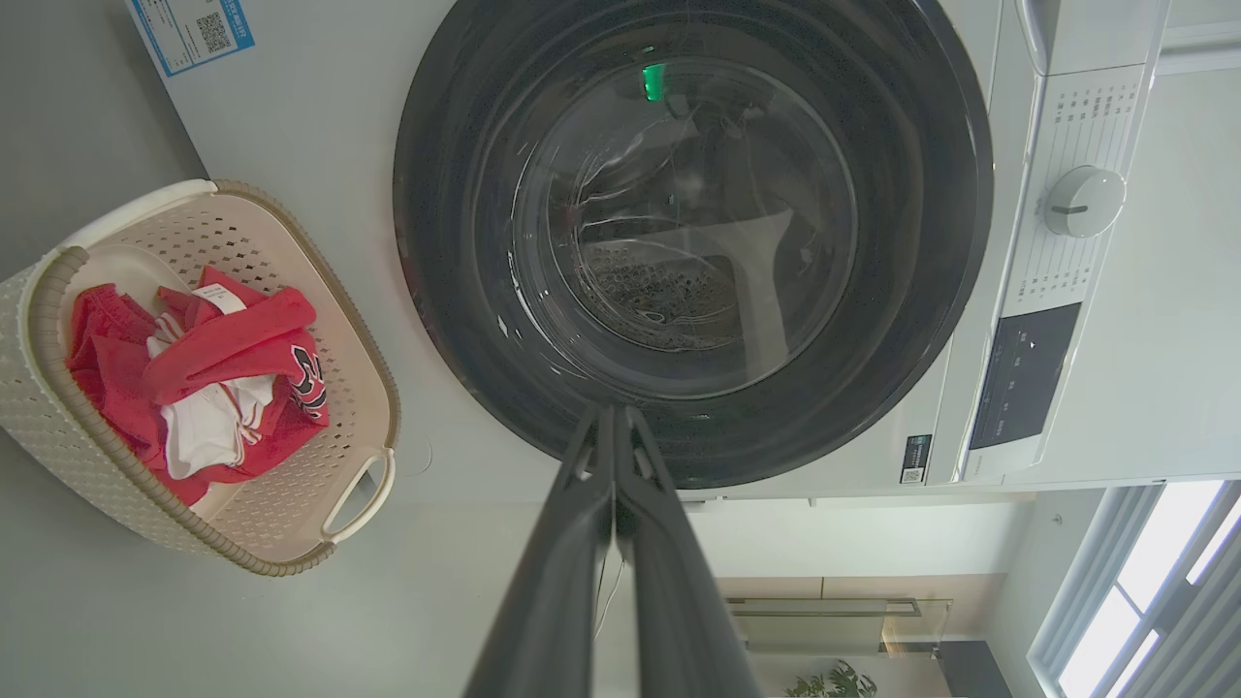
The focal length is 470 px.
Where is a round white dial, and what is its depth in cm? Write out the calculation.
Position in the image: (1085, 200)
Edges: (1073, 236), (1094, 166)
Size in the image = √((1094 - 1073)² + (236 - 166)²) = 73 px
Physical size ≈ 6.0 cm
Depth = focal length · physical size / size in the image = 470 · 6.0 / 73 = 38.6 cm
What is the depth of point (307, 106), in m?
0.381
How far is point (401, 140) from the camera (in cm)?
36.7
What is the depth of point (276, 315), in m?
0.354
